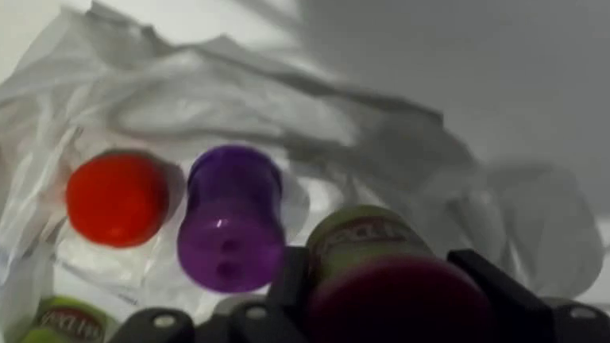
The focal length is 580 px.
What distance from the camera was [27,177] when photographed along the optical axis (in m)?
0.245

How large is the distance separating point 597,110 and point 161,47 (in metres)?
0.199

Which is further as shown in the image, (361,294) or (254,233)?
(254,233)

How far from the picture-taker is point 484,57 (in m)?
0.260

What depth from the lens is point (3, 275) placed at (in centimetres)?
25.0

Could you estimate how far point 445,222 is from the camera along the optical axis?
246 mm

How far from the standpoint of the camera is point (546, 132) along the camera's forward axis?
282 millimetres

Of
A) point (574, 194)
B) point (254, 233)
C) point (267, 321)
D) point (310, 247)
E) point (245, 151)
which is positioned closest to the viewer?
point (267, 321)

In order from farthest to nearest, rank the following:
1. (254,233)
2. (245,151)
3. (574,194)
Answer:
(574,194) → (245,151) → (254,233)

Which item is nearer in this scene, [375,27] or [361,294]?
[361,294]

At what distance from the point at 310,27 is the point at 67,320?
0.629 ft

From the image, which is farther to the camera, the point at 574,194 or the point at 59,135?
the point at 574,194

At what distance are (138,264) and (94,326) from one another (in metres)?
0.042

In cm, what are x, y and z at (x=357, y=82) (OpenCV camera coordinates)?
(2.3, -3.9, 26.4)

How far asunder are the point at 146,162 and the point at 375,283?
0.155 metres

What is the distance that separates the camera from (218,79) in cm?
25.3

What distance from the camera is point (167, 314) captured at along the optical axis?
0.119m

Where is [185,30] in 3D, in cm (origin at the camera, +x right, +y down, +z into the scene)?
(-5.1, -5.9, 24.7)

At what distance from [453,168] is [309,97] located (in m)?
0.078

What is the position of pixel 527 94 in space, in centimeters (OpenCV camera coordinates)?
(10.0, -3.4, 27.1)

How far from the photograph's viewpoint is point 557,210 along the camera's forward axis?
0.987ft

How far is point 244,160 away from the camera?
0.262 m

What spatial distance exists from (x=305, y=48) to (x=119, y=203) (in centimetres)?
10.4
